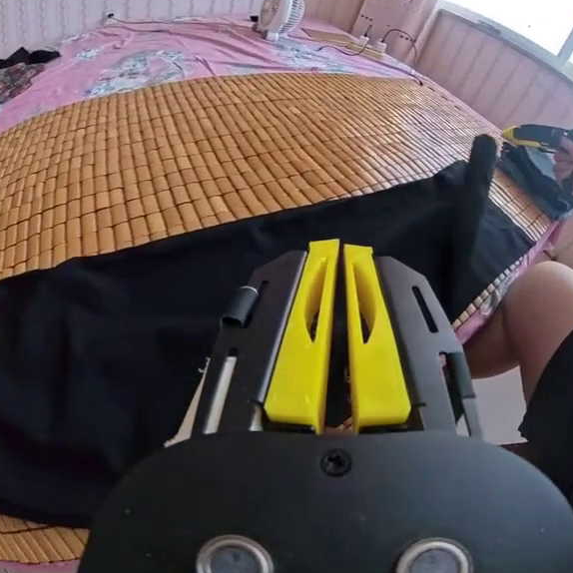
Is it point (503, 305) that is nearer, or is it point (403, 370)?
point (403, 370)

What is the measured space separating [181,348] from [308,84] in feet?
3.02

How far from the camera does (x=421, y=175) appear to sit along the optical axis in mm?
605

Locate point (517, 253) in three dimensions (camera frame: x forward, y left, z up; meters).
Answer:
(0.503, -0.532, 0.061)

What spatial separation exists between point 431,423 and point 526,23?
2504mm

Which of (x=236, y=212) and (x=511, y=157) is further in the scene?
(x=511, y=157)

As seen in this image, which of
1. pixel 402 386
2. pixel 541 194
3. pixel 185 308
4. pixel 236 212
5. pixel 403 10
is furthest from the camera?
pixel 403 10

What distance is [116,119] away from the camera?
579mm

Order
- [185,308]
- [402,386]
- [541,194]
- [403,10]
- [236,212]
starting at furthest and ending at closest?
[403,10]
[541,194]
[236,212]
[185,308]
[402,386]

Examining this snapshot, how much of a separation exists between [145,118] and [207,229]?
431mm

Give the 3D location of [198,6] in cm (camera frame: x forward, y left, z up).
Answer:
(130.5, 75.7, 187.0)

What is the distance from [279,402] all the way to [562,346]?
49.6 centimetres

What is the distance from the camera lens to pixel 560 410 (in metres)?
0.26

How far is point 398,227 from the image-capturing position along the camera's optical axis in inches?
18.86

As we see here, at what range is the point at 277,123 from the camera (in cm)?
63.8

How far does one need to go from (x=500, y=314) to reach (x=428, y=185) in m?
0.35

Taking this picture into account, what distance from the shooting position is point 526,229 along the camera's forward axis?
0.56 meters

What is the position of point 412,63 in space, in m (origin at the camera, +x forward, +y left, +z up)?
(1.545, -0.903, 1.699)

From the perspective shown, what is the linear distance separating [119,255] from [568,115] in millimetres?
2241

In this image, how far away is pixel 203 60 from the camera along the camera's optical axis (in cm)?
82.6

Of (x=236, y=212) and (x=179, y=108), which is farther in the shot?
(x=179, y=108)

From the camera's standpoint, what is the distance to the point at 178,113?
615 millimetres

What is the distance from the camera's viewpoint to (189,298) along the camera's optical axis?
35.5cm
